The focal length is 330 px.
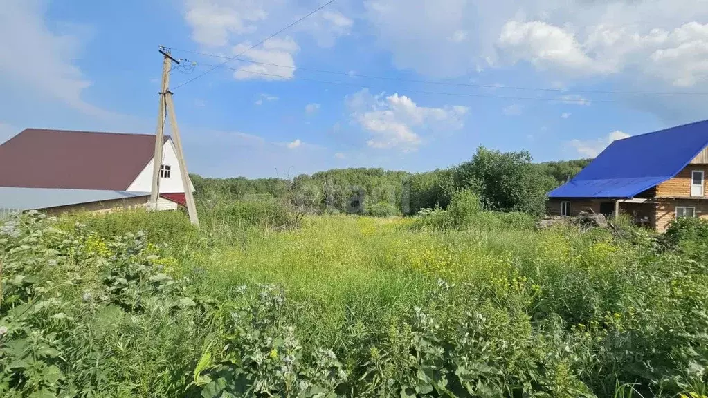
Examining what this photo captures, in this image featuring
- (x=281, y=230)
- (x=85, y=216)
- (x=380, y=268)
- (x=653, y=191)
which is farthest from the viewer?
(x=653, y=191)

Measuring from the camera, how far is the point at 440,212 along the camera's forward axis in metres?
13.1

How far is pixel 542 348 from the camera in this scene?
1.94m

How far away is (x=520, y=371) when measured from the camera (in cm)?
181

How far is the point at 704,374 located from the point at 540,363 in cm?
72

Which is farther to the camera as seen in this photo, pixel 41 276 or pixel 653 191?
pixel 653 191

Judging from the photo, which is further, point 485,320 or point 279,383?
point 485,320

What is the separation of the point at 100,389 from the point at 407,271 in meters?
3.69

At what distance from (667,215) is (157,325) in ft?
72.3

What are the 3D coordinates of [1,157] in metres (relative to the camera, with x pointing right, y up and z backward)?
(-19.32, 2.26, -18.03)

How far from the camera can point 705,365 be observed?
171 centimetres

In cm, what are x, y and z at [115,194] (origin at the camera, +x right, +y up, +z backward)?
(-1067, 20, -1474)

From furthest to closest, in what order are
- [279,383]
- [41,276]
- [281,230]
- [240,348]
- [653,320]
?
[281,230] > [41,276] > [653,320] > [240,348] > [279,383]

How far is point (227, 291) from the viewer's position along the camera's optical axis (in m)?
3.69

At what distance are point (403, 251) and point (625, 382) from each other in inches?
146

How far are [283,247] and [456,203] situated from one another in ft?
25.8

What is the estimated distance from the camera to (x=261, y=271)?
460 centimetres

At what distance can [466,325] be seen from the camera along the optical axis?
6.66 feet

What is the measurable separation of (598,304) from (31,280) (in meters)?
4.81

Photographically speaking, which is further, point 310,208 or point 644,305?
point 310,208

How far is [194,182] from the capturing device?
29797 mm

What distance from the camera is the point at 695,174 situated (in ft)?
53.7

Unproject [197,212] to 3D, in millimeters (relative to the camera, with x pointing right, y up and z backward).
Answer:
(-5003, -432, -10516)
